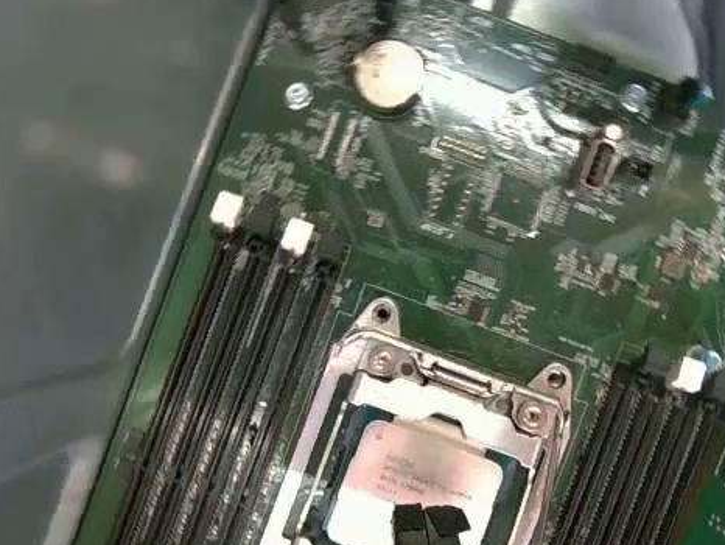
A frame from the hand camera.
Input: Kindly provide the distance between the spot at (581, 263) and the spot at (346, 433).
Options: 17cm | 9cm
Output: 9cm
Input: Work out how far the spot at (703, 438) is from the spot at (316, 154).
Options: 26cm | 14cm
Output: 14cm
Input: What's the spatial distance between the spot at (643, 245) and the spot at (682, 162)? Roughly is fine.
Output: 3cm
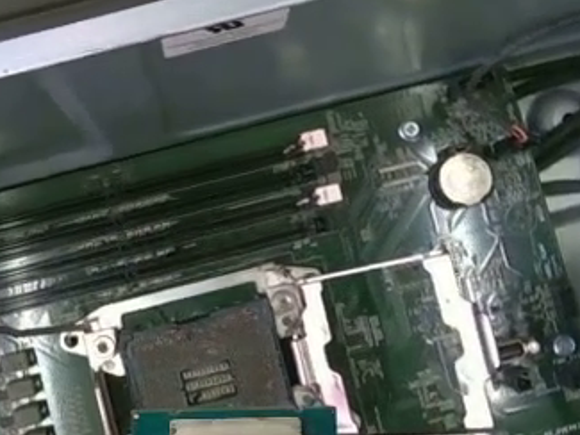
Input: Kindly provide the distance between the spot at (429, 47) and the spot at (420, 209).
Options: 3cm | 5cm | 7cm
Output: 7cm
Input: Work out how far the spot at (88, 409) is from the spot at (2, 186).
Options: 9cm | 16cm | 5cm | 27cm
Output: 9cm
Input: What's the spatial distance between the spot at (225, 232) and the spot at (141, 321)?
Options: 5cm | 3cm
Output: 5cm
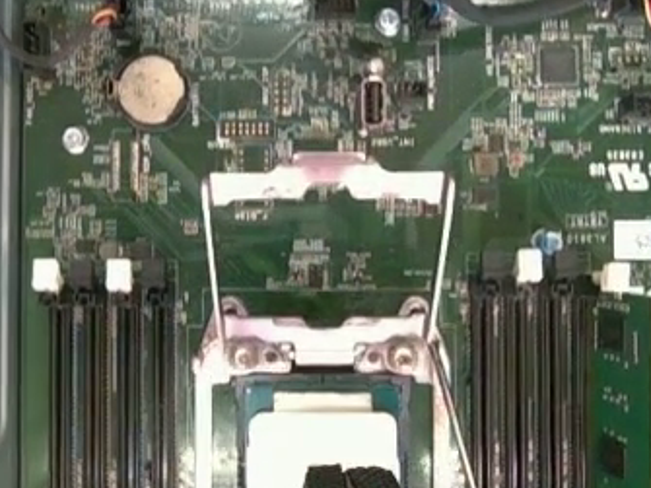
Input: Kindly provide the distance between the spot at (142, 41) and the spot at (212, 483).
Options: 109cm | 54cm | 27cm | 13cm
Output: 13cm
Input: Work out how far the spot at (585, 170) is from the spot at (395, 415).
Options: 5cm | 9cm
Output: 9cm
Input: What's the spatial distance between the spot at (451, 137) and the spot at (278, 284)?
Options: 11cm | 7cm
Output: 7cm
